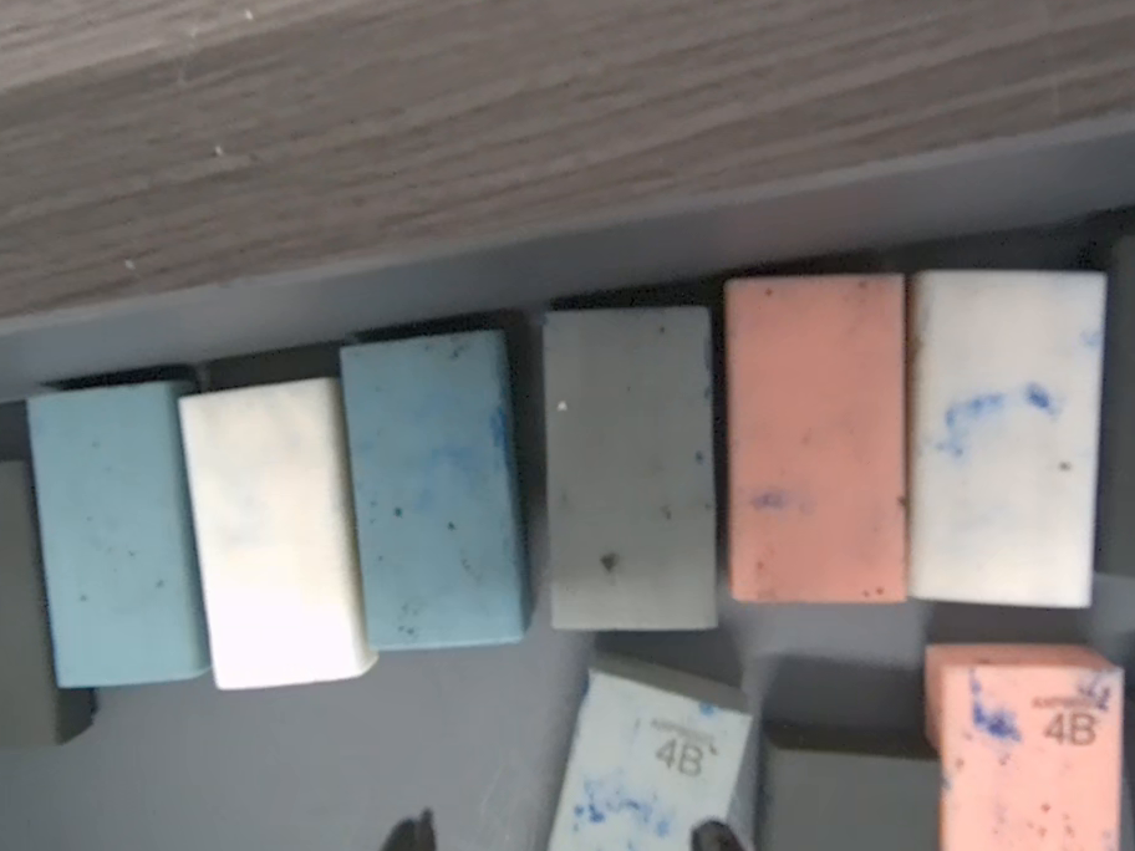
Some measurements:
<question>Panning which way, right or left, would bring the pink eraser @ (813,332) through the centre of the view before it exits?
Options: right | left</question>
<answer>right</answer>
<question>To put the pink eraser @ (813,332) dead centre, is aiming the camera a bit more to the right the correct fix?
Options: yes | no</question>
<answer>yes</answer>
<question>Cropping in from just one edge, from which edge, bottom or top, would the pink eraser @ (813,332) survive longer than the light-blue eraser @ (116,524)?
Options: top | bottom</question>
<answer>bottom</answer>
